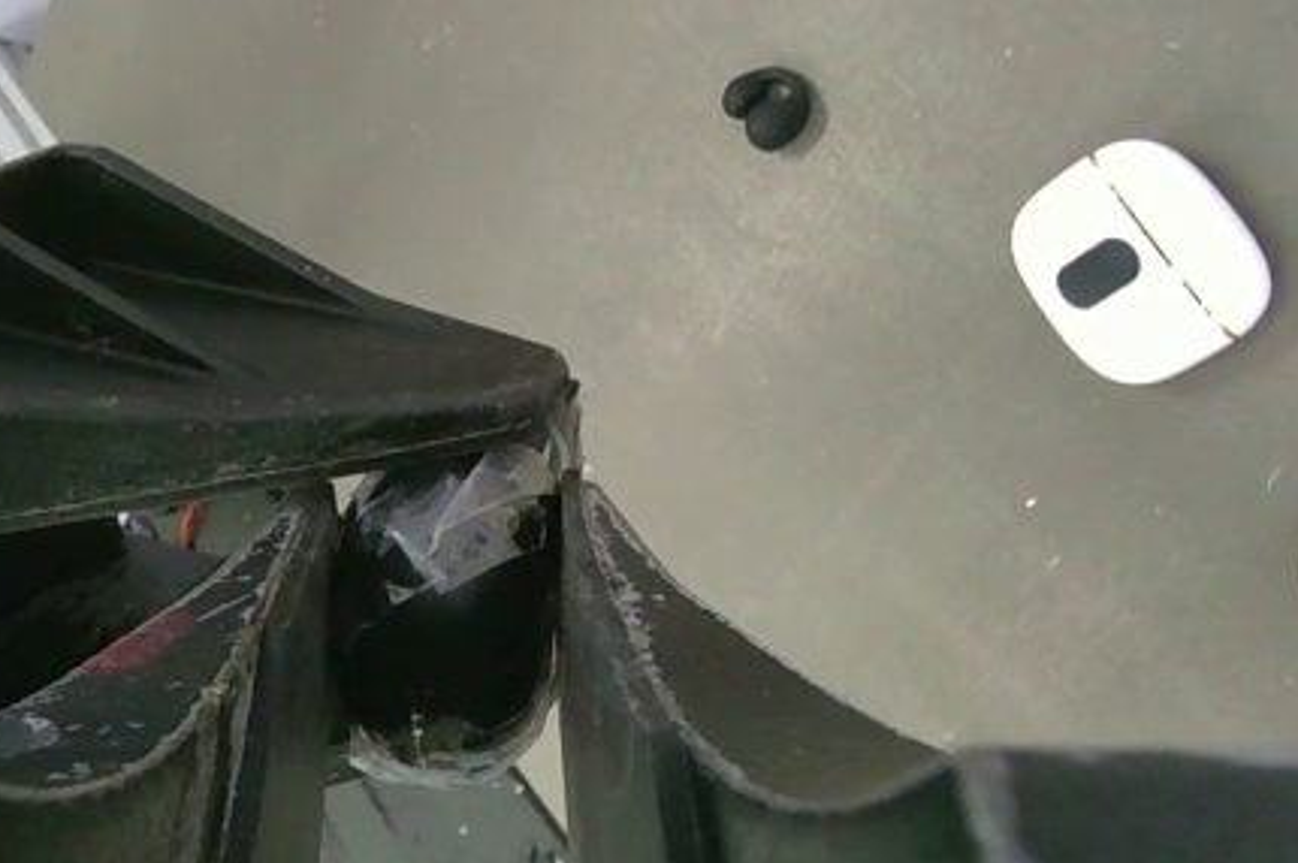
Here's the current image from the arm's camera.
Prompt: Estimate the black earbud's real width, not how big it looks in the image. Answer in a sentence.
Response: The breadth of the black earbud is about 0.9 inches.

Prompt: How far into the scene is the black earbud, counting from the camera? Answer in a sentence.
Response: From the viewpoint of this photo, the black earbud is 13.6 inches away.

